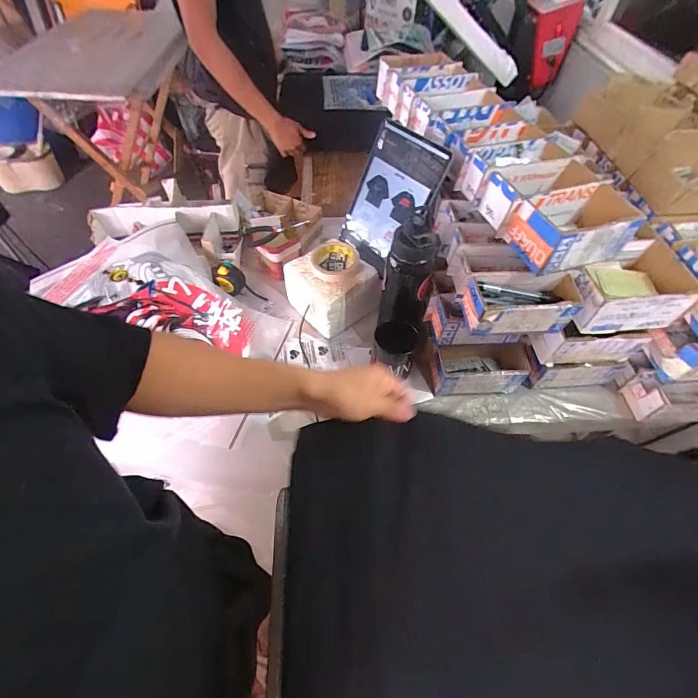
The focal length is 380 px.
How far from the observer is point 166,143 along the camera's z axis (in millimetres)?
2409

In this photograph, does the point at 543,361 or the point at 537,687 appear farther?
the point at 543,361

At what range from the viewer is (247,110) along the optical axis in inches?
44.79

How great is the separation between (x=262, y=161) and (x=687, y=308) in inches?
50.43

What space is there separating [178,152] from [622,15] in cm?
229.2

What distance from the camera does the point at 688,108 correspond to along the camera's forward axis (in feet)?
2.326

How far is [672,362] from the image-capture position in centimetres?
62.6

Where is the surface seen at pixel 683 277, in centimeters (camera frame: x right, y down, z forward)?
(53.1, -11.3, 59.9)

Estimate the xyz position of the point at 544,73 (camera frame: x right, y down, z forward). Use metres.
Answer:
(0.641, -0.906, 1.240)

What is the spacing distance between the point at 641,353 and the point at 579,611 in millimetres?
499

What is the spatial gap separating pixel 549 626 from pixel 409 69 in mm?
972

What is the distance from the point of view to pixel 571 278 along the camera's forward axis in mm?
588

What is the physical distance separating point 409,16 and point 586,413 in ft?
6.700

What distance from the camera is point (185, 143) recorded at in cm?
229.8

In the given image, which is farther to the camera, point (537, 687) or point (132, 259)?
point (132, 259)

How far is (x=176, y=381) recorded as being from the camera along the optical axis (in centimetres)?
40.0

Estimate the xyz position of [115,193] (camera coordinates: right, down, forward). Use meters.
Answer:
(-1.156, -0.767, 1.864)

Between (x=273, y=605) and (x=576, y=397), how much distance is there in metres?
0.629

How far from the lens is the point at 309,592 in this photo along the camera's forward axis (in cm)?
45.1

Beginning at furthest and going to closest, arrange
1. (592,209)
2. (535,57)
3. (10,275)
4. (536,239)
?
(535,57) → (10,275) → (592,209) → (536,239)

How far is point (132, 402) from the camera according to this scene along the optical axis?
40.1 cm

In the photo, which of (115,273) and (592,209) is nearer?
(592,209)

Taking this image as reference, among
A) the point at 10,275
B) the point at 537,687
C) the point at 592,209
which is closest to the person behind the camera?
the point at 537,687
